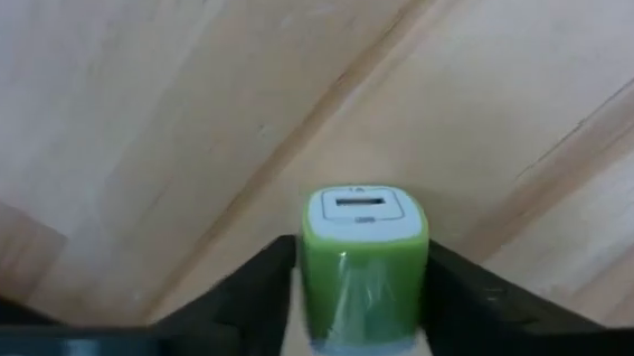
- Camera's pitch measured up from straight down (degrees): 26
